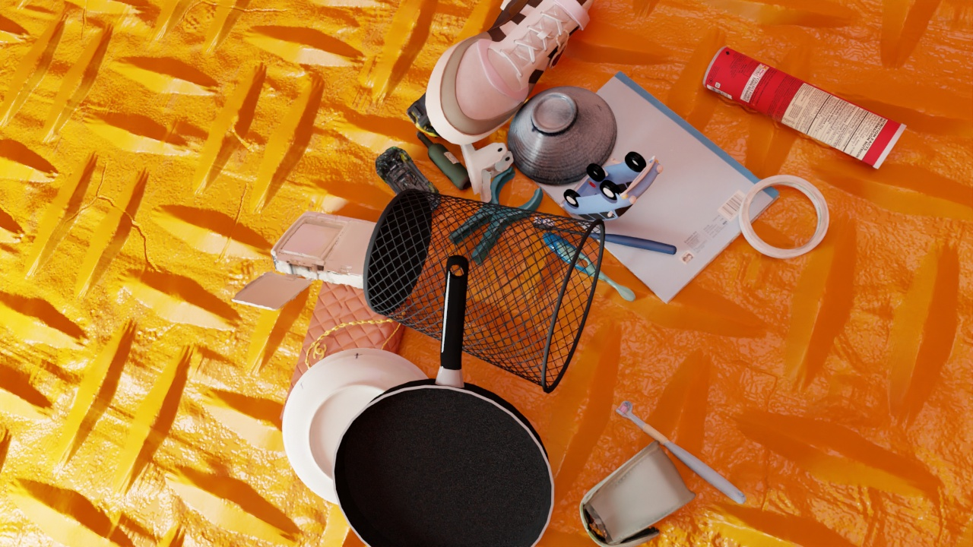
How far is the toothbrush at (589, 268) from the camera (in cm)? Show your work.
Edge pixels: (543, 233), (631, 301)
Real size across the line of sight: about 12.8 cm
Size in the image = sqrt((631 - 543)^2 + (301 - 233)^2) = 111 px
Focal length: about 700 px
Distance = focal length * real size / size in the image = 700 * 12.8 / 111 = 80.7 cm
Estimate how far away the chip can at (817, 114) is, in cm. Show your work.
Edge pixels: (707, 67), (891, 149)
Real size across the line of sight: about 22.9 cm
Size in the image = sqrt((891 - 707)^2 + (149 - 67)^2) = 201 px
Distance = focal length * real size / size in the image = 700 * 22.9 / 201 = 79.8 cm
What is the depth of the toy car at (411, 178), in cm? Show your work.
Edge pixels: (386, 150), (434, 209)
Real size across the line of sight: about 9.7 cm
Size in the image = sqrt((434 - 386)^2 + (209 - 150)^2) = 76 px
Distance = focal length * real size / size in the image = 700 * 9.7 / 76 = 89.3 cm
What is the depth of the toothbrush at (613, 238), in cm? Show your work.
Edge pixels: (534, 221), (676, 251)
Real size across the line of sight: about 16.8 cm
Size in the image = sqrt((676 - 534)^2 + (251 - 221)^2) = 145 px
Distance = focal length * real size / size in the image = 700 * 16.8 / 145 = 81.1 cm
